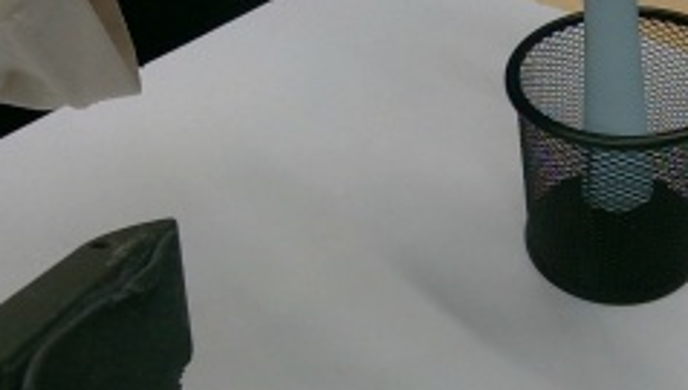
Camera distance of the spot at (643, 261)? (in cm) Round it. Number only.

25

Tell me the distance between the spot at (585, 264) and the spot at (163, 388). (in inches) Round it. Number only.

8

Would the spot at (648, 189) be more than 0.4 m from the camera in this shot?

no

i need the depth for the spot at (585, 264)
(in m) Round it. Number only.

0.26

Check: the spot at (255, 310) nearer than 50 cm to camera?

yes

